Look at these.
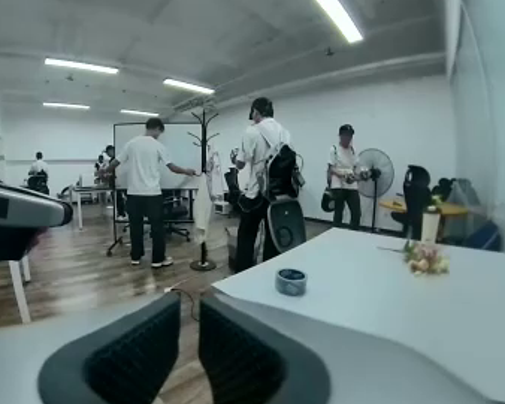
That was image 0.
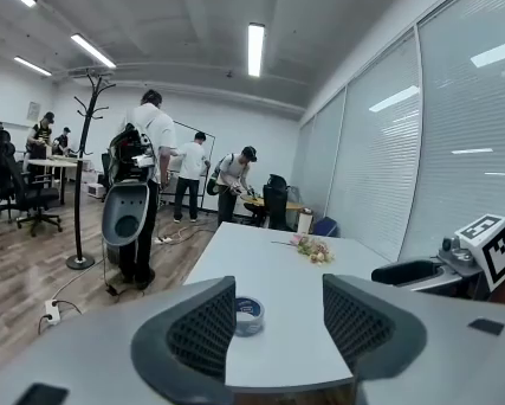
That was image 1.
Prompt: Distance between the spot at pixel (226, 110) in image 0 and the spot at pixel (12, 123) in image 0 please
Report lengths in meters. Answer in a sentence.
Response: I get 5.88 meters.

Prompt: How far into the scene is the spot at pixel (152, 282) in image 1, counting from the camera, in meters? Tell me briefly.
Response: Roughly 1.50 meters from the viewpoint.

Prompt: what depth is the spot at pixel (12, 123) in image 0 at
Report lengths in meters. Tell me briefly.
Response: Looks like 3.57 meters.

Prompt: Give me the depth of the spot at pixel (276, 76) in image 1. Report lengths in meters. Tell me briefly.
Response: Close to 3.00 meters.

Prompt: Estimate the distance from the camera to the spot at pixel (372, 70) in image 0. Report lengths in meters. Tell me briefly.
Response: Estimated at 3.36 meters.

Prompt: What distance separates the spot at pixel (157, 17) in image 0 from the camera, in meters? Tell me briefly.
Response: Approximately 2.82 meters.

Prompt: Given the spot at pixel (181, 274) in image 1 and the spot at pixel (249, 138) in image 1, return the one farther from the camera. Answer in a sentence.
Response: The spot at pixel (249, 138) in image 1, it's more distant.

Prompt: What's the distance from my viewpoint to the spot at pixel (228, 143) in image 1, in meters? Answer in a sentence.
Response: That's 4.00 meters.

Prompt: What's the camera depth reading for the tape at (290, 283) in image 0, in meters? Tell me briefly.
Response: Somewhere near 0.62 meters.

